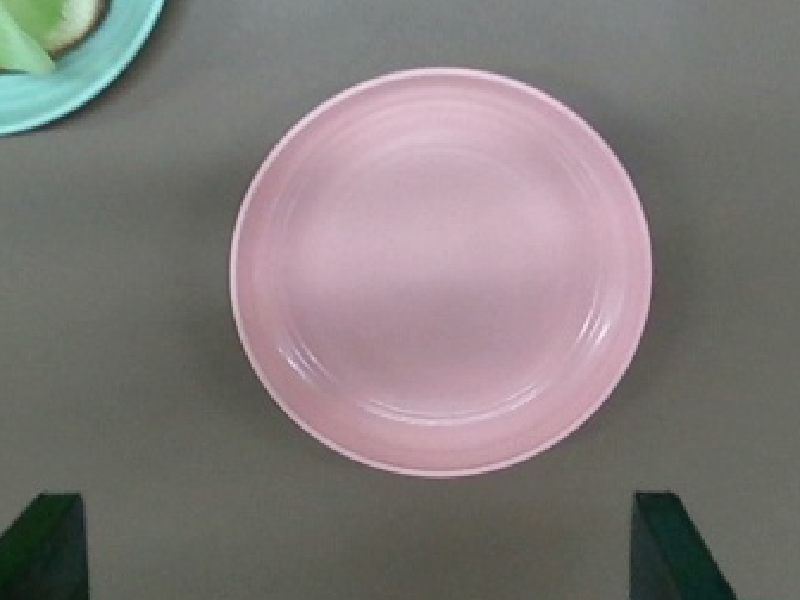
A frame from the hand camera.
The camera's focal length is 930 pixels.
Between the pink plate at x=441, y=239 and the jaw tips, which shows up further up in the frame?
The pink plate at x=441, y=239 is further up in the frame.
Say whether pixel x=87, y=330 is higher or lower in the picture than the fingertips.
Pixel x=87, y=330 is higher in the picture.
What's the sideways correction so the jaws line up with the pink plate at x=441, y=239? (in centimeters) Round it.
The lateral move that lines the hand up with the pink plate at x=441, y=239 is 2 cm to the right.
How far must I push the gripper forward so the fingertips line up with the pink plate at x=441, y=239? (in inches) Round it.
The approach depth from the fingertips to the pink plate at x=441, y=239 is about 12 in.
